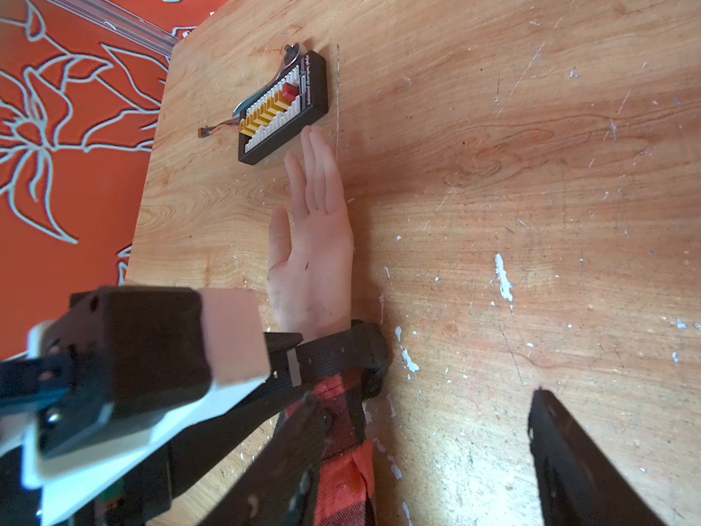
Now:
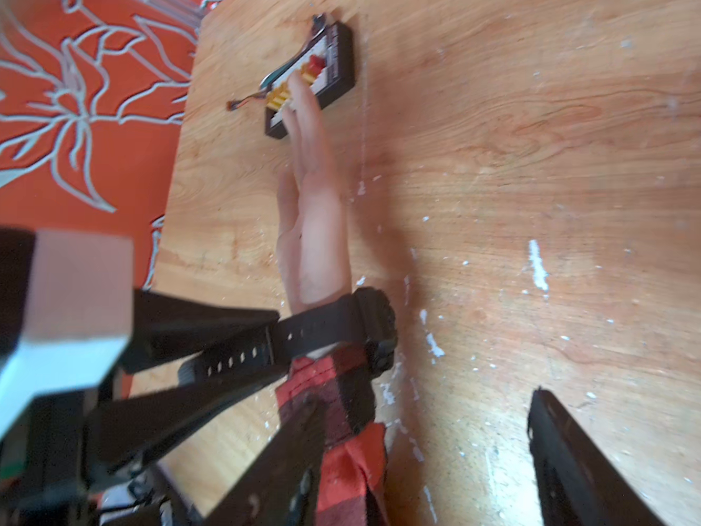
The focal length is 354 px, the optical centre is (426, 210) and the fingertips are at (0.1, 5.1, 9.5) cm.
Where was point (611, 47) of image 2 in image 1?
[560, 76]
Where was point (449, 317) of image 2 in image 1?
[423, 332]
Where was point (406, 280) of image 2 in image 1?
[381, 298]
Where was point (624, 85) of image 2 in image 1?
[572, 111]
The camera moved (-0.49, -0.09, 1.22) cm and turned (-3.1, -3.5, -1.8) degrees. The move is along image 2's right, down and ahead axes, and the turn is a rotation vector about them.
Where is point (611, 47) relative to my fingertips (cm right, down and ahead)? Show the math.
In image 1: (560, 76)
Lens distortion: small
Without the rotation = (560, 76) rotated by (3.1, 3.5, 1.8) degrees = (593, 55)
Disparity in x = 593 − 611 = -18 px
Pixels from centre = 593 − 426 = 167 px
Depth = (focal length × move right − pixels from centre × move ahead) ÷ disparity = (354 × (-0.49) − 167 × 1.22) ÷ (-18) = (-173.46 − 203.74) ÷ (-18) = -377.2 ÷ (-18) = 21.0 cm
Right of the camera ≈ 11.0 cm
Down from the camera ≈ -9.0 cm
Offset = (right, down, depth) − fingertips = (11.0, -9.0, 21.0) − (0.1, 5.1, 9.5) = (10.9, -14.1, 11.5) cm
Between the fingers? no
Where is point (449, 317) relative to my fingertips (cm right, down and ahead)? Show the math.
In image 1: (423, 332)
Lens distortion: small
Without the rotation = (423, 332) rotated by (3.1, 3.5, 1.8) degrees = (441, 311)
Disparity in x = 441 − 449 = -8 px, too small to triangulate
Estimated depth ≈ 24.0 cm
Right of the camera ≈ 1.5 cm
Down from the camera ≈ 6.8 cm
Offset = (right, down, depth) − fingertips = (1.5, 6.8, 24.0) − (0.1, 5.1, 9.5) = (1.4, 1.7, 14.5) cm
Between the fingers? no
